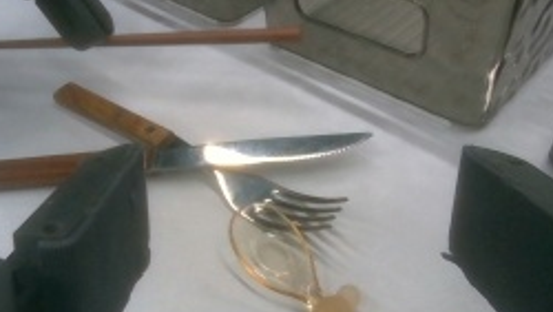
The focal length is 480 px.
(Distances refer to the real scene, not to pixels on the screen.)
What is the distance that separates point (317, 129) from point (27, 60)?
22.6 cm

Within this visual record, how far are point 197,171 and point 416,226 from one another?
0.355ft

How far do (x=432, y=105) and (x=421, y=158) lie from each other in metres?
0.03

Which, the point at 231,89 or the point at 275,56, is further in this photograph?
the point at 275,56

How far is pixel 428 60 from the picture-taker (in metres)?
0.23

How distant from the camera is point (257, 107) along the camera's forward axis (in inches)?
10.88

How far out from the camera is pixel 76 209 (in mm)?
71

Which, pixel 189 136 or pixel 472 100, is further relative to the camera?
pixel 189 136

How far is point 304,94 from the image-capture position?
28.1 centimetres

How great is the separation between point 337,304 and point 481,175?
101mm

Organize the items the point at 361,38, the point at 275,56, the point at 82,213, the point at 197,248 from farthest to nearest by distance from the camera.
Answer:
the point at 275,56
the point at 361,38
the point at 197,248
the point at 82,213

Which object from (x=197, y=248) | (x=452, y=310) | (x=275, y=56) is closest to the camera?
(x=452, y=310)

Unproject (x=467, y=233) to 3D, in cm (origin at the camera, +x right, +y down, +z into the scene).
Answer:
(3.8, 1.5, 9.8)

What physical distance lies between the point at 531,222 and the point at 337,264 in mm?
126

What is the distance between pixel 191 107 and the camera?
0.28 meters

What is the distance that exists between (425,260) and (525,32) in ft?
0.37

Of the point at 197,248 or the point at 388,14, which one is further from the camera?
the point at 388,14

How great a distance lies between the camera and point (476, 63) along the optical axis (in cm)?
21.9

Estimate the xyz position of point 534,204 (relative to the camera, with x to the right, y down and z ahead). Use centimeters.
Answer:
(4.1, 0.8, 7.9)

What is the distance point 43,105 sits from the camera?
29.9cm

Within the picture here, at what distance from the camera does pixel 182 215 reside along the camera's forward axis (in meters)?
0.23

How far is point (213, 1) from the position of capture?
0.34 metres

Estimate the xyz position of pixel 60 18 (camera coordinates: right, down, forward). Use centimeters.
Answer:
(-12.5, -7.9, 27.0)
